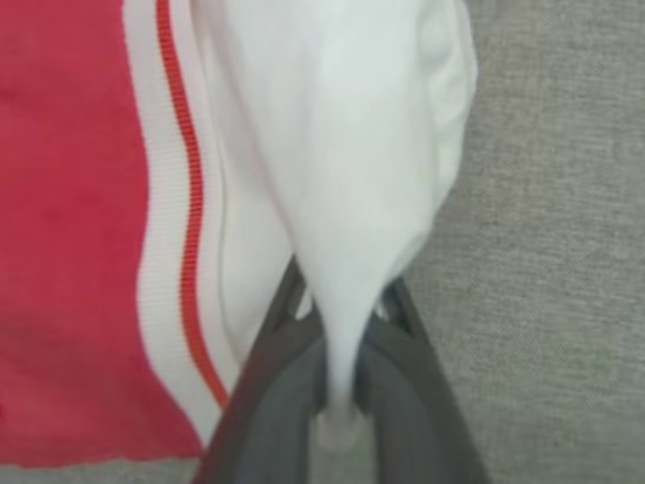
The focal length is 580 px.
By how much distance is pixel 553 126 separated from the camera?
0.13 meters

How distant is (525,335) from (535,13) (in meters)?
0.07

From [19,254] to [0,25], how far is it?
5.4 cm

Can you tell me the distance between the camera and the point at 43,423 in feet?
0.45

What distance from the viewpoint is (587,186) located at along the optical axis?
12.9 centimetres

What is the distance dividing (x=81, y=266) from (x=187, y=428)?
0.141ft

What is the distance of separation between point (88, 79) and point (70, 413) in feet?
0.26

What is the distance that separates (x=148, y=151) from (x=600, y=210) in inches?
4.00

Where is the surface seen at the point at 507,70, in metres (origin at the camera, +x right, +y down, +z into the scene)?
(0.043, -0.040, 0.131)

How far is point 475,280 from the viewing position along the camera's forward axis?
0.13 m

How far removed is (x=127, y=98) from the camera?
12.3cm

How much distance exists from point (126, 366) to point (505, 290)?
86 millimetres

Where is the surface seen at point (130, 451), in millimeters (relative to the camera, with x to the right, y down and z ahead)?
(-47, 51, 145)

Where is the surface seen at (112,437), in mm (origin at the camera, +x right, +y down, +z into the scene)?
(-50, 46, 140)

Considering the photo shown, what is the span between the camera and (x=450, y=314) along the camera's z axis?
135 mm

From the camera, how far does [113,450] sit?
0.14m

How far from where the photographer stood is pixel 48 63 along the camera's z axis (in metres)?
0.13

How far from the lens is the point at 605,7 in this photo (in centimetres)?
12.8
